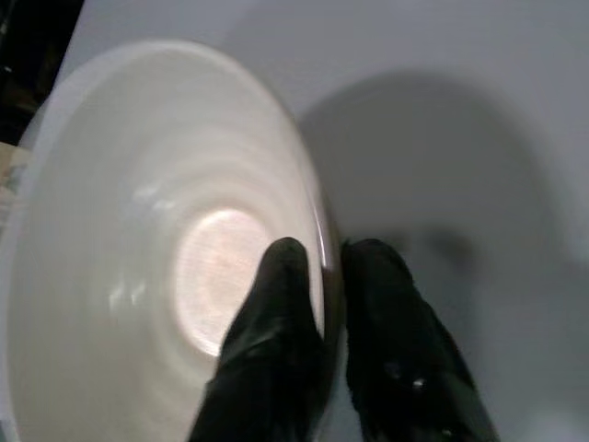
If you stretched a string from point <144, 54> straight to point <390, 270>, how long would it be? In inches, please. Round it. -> Roughly 4 inches
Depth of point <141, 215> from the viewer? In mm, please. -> Roughly 163 millimeters
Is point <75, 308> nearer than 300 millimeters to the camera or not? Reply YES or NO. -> YES
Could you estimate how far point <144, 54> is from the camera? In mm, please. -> Roughly 113 millimeters
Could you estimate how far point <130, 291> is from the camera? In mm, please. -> Roughly 164 millimeters
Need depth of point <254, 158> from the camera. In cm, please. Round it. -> Roughly 13 centimeters
